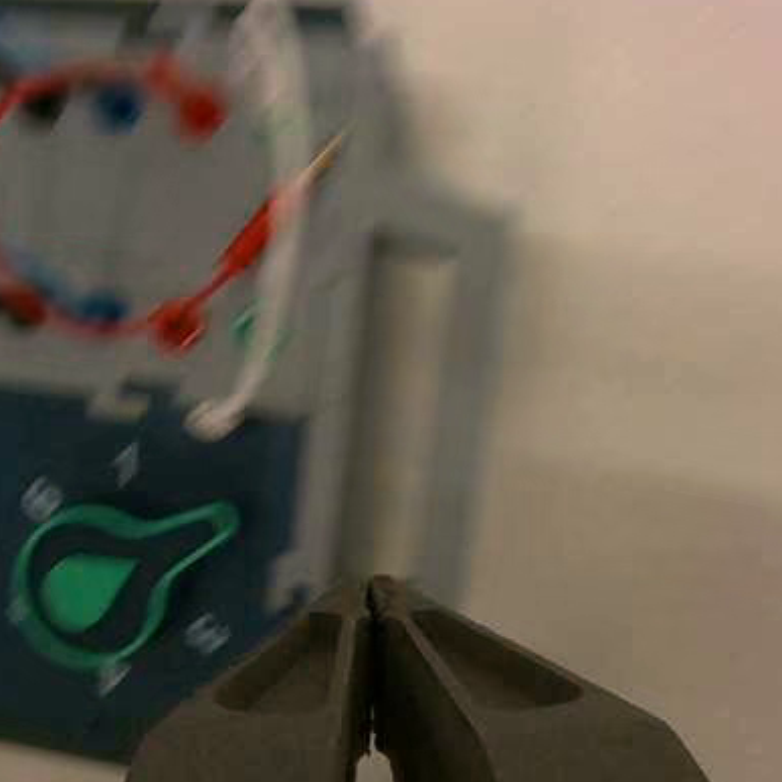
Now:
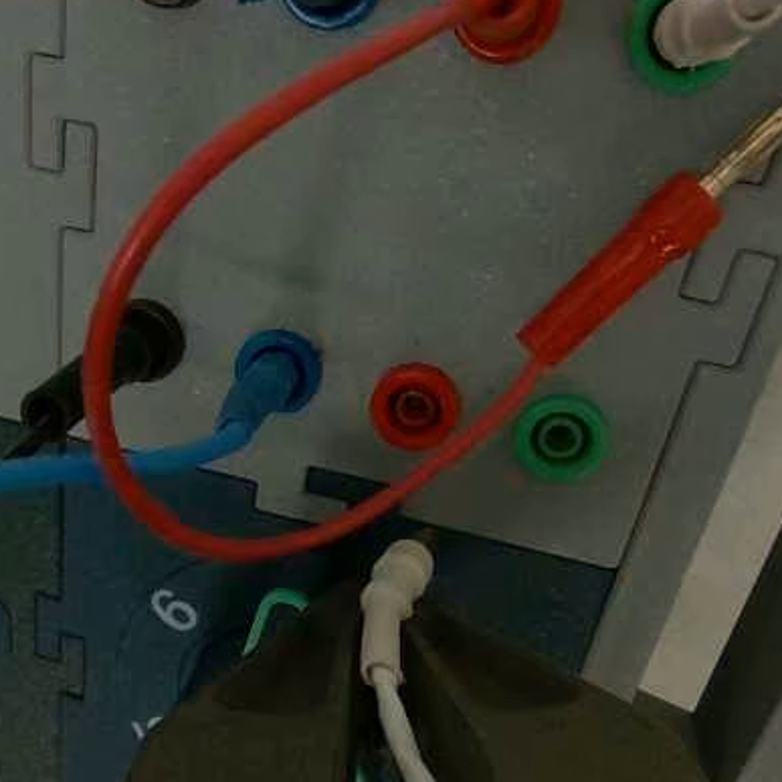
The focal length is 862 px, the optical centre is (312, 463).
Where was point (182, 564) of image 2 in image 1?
[50, 461]
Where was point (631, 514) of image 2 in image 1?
[308, 375]
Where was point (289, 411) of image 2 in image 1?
[108, 333]
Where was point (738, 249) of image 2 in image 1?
[330, 209]
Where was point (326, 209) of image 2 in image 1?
[124, 217]
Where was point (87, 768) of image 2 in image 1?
out of view
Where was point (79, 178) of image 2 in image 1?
out of view
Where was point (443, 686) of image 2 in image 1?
on the gripper
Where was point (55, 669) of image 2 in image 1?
out of view
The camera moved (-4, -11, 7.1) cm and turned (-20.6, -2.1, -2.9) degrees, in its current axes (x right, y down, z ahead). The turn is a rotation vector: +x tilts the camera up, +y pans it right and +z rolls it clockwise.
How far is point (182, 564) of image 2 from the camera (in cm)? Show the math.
In image 1: (50, 461)
Lens distortion: small
Corrected for the turn = (50, 461) rotated by (20.6, 2.1, 2.9) degrees = (76, 125)
Shift in y = 125 - 564 = -439 px
Pixels from centre = 125 - 463 = -338 px
Depth = (focal length * move down - pixels from centre * move ahead) / shift = (862 * (-11) - (-338) * 7.1) / (-439) = (-9482 - (-2399.8)) / (-439) = -7082.2 / (-439) = 16.1 cm
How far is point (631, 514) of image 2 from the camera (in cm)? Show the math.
In image 1: (308, 375)
Lens distortion: small
Corrected for the turn = (308, 375) rotated by (20.6, 2.1, 2.9) degrees = (355, 35)
Shift in y = 35 - 514 = -479 px
Pixels from centre = 35 - 463 = -428 px
Depth = (focal length * move down - pixels from centre * move ahead) / shift = (862 * (-11) - (-428) * 7.1) / (-479) = (-9482 - (-3038.8)) / (-479) = -6443.2 / (-479) = 13.5 cm
